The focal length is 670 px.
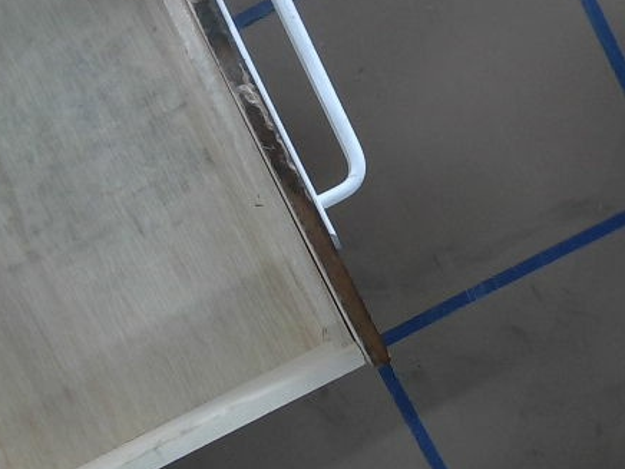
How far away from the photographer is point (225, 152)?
35.8 centimetres

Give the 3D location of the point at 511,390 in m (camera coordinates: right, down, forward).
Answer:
(0.141, 0.111, 0.463)

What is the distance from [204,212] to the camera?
35.8cm

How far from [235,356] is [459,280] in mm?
181

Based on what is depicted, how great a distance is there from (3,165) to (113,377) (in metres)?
0.125

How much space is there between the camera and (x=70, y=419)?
1.167 feet

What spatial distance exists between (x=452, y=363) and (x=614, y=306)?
0.390ft

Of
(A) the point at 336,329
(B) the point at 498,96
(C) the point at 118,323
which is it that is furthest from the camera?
(B) the point at 498,96

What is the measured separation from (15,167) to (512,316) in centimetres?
32.7

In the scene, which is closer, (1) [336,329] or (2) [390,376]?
(1) [336,329]

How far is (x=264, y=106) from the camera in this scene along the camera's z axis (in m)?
0.294

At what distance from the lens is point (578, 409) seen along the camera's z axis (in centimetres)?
46.0

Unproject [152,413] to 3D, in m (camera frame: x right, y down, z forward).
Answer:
(-0.086, 0.097, 0.357)

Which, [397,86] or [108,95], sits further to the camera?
[397,86]

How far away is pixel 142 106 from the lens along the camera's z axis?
0.356 metres

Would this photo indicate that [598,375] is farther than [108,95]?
Yes

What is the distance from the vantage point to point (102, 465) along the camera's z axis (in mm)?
334

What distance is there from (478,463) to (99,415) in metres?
0.267

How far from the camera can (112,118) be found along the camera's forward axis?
14.00 inches

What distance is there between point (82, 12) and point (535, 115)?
29.0cm

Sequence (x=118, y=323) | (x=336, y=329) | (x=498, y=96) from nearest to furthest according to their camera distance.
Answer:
(x=336, y=329)
(x=118, y=323)
(x=498, y=96)

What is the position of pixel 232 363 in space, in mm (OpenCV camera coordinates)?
(-43, 70, 358)

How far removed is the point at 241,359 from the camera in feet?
1.174
